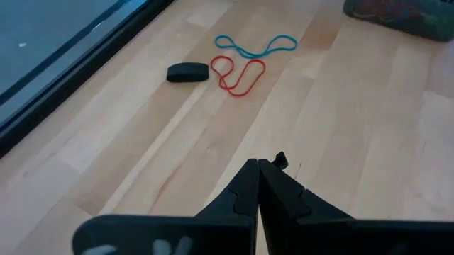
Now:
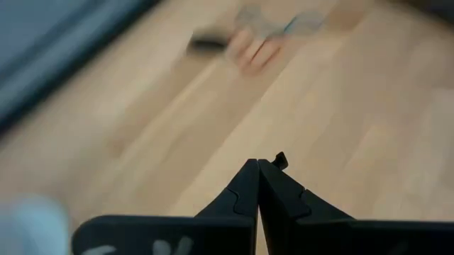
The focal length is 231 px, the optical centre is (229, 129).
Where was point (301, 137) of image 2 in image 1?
[303, 157]
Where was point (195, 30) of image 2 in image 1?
[173, 61]
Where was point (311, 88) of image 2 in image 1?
[303, 106]
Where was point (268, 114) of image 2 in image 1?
[263, 137]
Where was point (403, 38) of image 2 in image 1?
[378, 51]
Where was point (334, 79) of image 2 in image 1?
[323, 95]
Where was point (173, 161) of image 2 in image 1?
[163, 204]
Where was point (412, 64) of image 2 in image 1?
[392, 73]
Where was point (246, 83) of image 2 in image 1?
[234, 108]
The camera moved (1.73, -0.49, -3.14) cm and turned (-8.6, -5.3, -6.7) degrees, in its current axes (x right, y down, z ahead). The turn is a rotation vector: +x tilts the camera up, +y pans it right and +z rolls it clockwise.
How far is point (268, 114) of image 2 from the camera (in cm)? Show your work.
Same point in image 1: (263, 137)
Lens distortion: small
Corrected for the turn = (263, 137) rotated by (8.6, 5.3, 6.7) degrees = (286, 107)
Parallax in x = 286 - 268 = 18 px
Pixels from centre = 286 - 229 = 57 px
Depth = (focal length * move right - pixels from centre * move ahead) / parallax = (231 * 1.73 - 57 * (-3.14)) / 18 = (399.63 - (-178.98)) / 18 = 578.61 / 18 = 32.1 cm
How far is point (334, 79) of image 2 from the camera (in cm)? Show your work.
Same point in image 1: (323, 95)
Lens distortion: small
Corrected for the turn = (323, 95) rotated by (8.6, 5.3, 6.7) degrees = (358, 70)
Parallax in x = 358 - 334 = 24 px
Pixels from centre = 358 - 229 = 129 px
Depth = (focal length * move right - pixels from centre * move ahead) / parallax = (231 * 1.73 - 129 * (-3.14)) / 24 = (399.63 - (-405.06)) / 24 = 804.69 / 24 = 33.5 cm
